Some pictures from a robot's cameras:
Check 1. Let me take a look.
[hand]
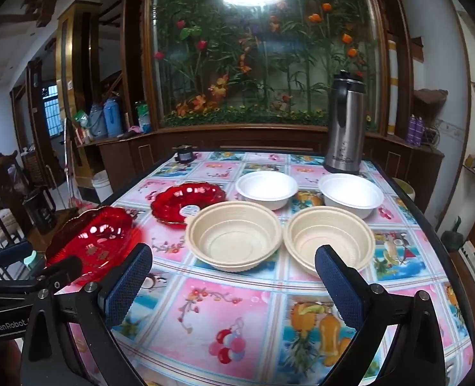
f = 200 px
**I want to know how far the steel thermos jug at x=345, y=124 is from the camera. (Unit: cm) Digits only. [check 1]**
44.5

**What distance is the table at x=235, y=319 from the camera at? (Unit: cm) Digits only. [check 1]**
20.4

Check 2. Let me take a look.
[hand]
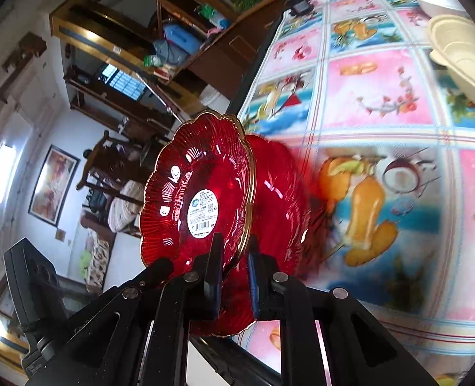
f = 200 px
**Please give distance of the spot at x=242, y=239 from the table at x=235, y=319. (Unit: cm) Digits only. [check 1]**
14.6

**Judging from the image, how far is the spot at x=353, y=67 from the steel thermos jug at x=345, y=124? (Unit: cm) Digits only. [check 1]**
99.7

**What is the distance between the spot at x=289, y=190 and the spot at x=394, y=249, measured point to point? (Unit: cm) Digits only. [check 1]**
25.4

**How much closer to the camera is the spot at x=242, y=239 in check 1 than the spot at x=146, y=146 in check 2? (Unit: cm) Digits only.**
64.2

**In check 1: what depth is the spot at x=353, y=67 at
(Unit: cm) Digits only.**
97.2

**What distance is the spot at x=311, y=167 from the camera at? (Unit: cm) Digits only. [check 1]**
59.4

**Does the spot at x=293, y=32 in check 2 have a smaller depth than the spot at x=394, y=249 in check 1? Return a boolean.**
false

